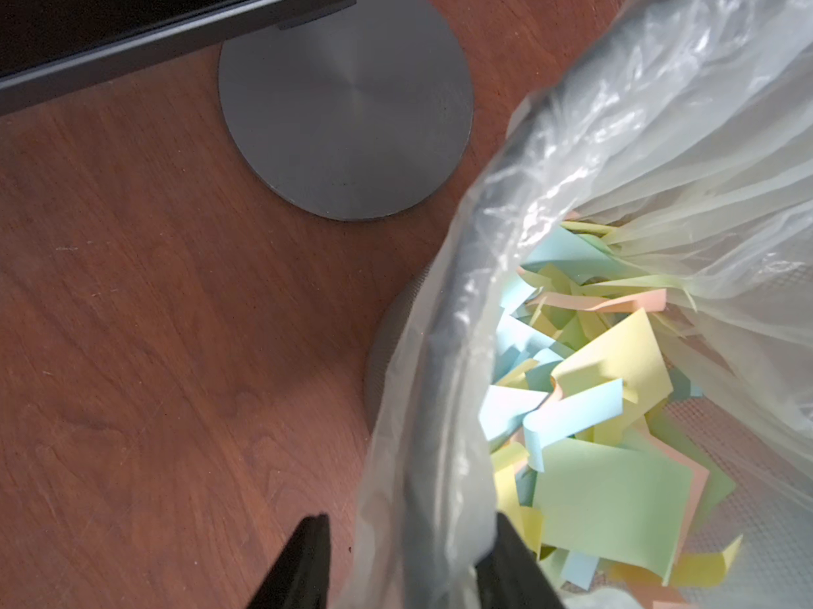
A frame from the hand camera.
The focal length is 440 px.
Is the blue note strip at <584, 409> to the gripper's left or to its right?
To line up with the blue note strip at <584, 409>, the gripper must shift right.
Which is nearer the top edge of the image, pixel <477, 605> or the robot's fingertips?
The robot's fingertips are nearer the top of the image than pixel <477, 605>.
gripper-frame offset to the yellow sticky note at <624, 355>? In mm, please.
The fingertips will meet the yellow sticky note at <624, 355> after a gripper-frame move of 115 mm right, 57 mm down and 130 mm forward.
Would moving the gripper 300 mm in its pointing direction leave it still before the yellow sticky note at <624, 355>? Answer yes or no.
No
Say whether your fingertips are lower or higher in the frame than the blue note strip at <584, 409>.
The fingertips are lower in the frame.
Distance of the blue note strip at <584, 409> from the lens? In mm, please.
From the viewpoint of this photo, the blue note strip at <584, 409> is 216 mm away.
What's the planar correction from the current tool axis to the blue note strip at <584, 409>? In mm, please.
To center the blue note strip at <584, 409> on the tool axis, the gripper moves 86 mm right and 66 mm down.
